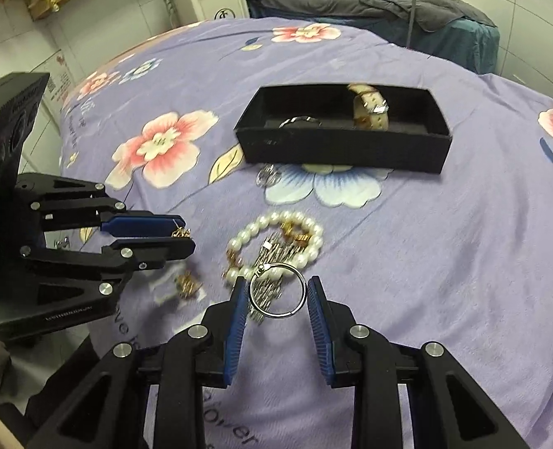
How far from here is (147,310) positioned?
0.170m

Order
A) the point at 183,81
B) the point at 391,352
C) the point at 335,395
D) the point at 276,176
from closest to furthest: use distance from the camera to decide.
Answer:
the point at 391,352 → the point at 335,395 → the point at 276,176 → the point at 183,81

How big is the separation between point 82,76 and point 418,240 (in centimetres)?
216.6

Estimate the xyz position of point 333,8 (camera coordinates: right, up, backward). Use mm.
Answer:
(261, 987, -827)

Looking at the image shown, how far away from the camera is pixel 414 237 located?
0.165 metres

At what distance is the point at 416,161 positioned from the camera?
0.194m

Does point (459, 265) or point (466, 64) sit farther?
point (466, 64)

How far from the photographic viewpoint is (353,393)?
0.372 ft

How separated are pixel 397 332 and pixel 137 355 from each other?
13.3 cm

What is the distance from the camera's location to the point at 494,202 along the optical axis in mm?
161

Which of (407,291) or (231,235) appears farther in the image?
(231,235)

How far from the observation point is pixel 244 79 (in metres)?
0.361

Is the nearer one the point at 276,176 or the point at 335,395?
the point at 335,395

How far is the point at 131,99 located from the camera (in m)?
0.407

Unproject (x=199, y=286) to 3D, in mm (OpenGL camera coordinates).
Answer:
(-56, -46, -176)

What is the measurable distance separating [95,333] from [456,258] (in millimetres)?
290

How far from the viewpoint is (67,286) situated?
0.285 feet

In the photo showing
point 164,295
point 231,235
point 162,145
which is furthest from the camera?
point 162,145

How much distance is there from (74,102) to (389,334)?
0.932 metres

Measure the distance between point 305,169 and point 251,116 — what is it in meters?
0.084

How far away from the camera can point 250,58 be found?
41.5 cm

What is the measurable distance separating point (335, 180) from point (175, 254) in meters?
0.144

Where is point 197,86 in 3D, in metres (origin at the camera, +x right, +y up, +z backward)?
(-0.136, 0.237, -0.375)
